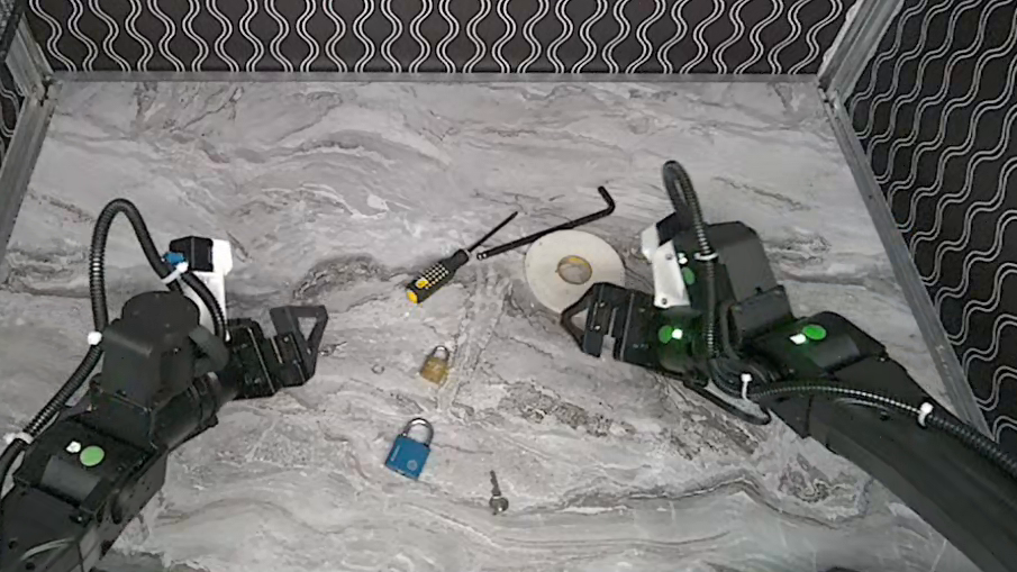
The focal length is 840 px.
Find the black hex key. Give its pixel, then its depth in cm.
(602, 192), 109.7 cm
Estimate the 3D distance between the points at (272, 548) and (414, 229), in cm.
40.5
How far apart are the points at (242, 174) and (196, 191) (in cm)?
6.4
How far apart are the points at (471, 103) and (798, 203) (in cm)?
45.0
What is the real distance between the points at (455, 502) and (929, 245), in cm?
67.8
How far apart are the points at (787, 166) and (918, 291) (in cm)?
21.9
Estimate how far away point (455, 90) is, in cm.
121.3
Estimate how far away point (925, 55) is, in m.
1.058
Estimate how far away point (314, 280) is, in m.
1.013
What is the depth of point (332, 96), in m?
1.205
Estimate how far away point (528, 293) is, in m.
1.003
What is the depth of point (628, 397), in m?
0.925
